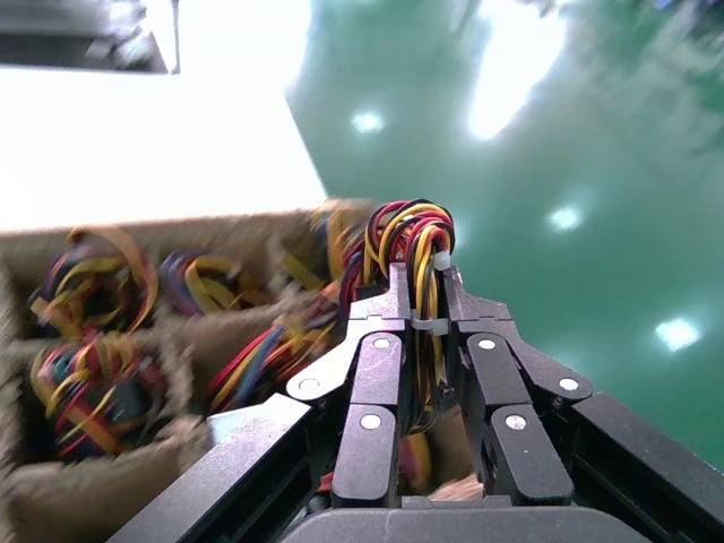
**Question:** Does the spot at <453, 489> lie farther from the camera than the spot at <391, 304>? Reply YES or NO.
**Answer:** YES

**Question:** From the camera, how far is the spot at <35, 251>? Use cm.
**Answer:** About 34.9 centimetres

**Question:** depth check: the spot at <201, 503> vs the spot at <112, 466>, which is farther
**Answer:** The spot at <112, 466>

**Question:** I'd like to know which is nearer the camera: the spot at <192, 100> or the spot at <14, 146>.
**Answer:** The spot at <14, 146>

